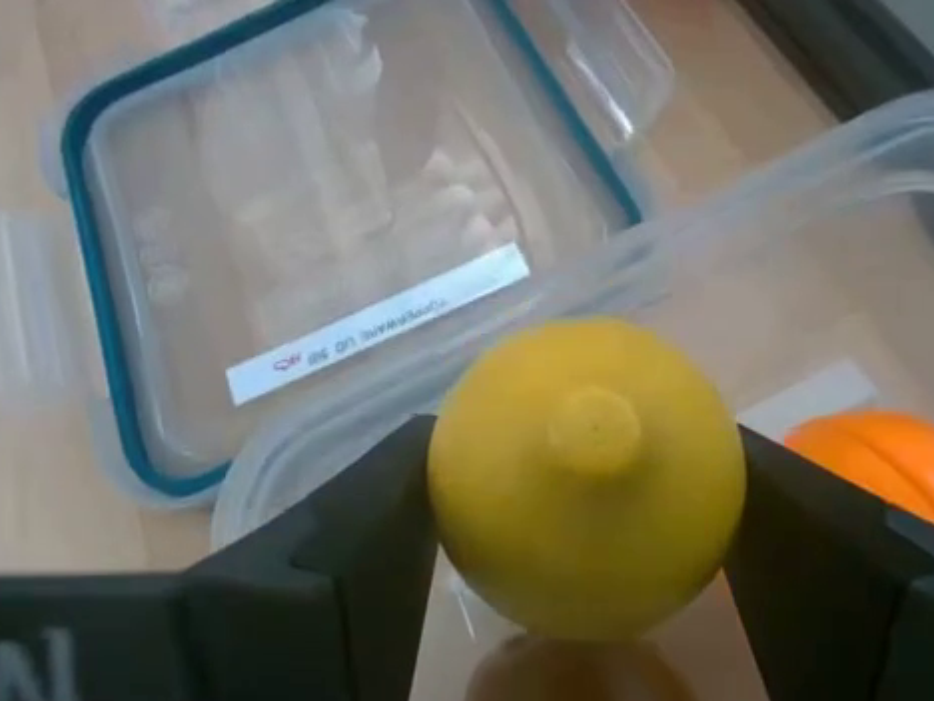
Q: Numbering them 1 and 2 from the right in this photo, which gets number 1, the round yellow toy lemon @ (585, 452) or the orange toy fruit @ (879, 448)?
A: The orange toy fruit.
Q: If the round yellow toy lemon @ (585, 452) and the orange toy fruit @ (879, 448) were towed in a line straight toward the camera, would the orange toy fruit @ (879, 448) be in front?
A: No.
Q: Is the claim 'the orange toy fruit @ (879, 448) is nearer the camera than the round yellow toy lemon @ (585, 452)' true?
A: No.
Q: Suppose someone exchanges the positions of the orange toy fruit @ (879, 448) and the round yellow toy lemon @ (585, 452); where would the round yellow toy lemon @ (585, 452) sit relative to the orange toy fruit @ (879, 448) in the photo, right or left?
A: Right.
